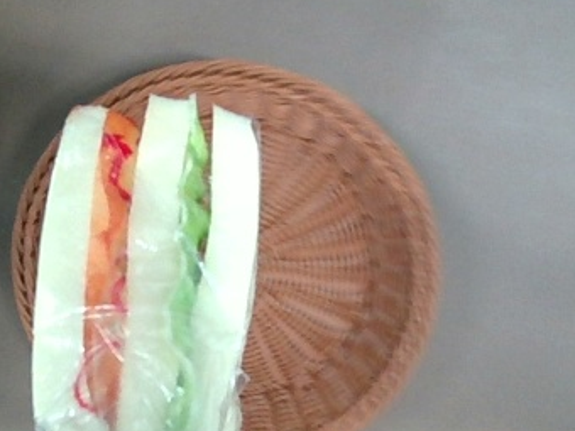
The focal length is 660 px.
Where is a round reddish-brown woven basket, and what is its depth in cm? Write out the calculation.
Location: (349, 276)
Edge pixels: (224, 60), (372, 418)
Span in the image = sqrt((372 - 224)**2 + (418 - 60)**2) = 387 px
Actual span ~ 26.5 cm
Depth = focal length * actual span / span in the image = 660 * 26.5 / 387 = 45.2 cm
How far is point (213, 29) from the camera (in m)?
0.455
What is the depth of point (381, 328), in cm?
47.2
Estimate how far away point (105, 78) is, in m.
0.471
